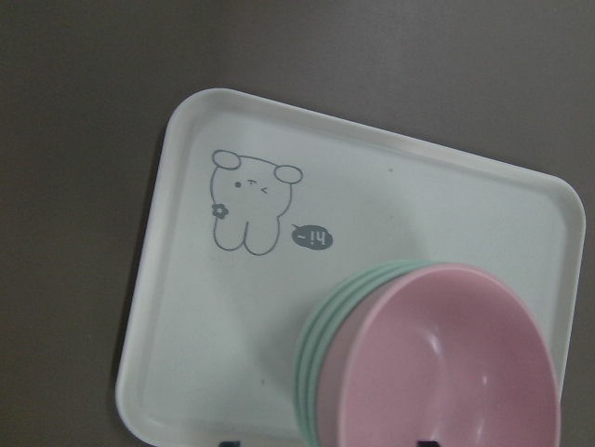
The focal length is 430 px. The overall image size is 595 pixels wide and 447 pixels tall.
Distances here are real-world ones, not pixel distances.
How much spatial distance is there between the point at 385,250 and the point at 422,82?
0.125 m

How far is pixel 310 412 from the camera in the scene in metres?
0.236

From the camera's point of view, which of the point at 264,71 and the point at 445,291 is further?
the point at 264,71

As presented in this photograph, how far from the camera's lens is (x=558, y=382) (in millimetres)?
330

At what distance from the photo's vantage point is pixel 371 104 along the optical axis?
0.304 m

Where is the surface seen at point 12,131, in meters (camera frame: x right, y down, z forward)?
(-0.169, -0.056, 0.255)

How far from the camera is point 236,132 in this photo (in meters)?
0.282

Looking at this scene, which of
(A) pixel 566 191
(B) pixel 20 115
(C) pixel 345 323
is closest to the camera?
(C) pixel 345 323

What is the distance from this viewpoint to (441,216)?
31.2 cm

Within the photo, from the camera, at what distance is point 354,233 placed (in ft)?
0.978

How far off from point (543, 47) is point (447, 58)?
0.085m

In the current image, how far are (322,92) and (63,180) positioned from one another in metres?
0.174

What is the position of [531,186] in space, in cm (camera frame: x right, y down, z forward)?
(17.7, -3.0, 32.7)

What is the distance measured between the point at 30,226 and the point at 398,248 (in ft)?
0.771

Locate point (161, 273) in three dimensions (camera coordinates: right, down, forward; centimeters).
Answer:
(-8.5, 2.9, 26.9)

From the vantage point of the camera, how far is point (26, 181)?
0.840 ft

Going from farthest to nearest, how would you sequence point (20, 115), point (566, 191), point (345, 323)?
point (566, 191), point (20, 115), point (345, 323)

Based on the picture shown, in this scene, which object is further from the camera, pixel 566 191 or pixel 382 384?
pixel 566 191

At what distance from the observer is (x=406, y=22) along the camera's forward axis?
12.24 inches

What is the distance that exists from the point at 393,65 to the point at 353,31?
0.037m

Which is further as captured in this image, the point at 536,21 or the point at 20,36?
the point at 536,21

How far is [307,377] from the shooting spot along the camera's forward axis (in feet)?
0.815

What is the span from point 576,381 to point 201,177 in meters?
0.324
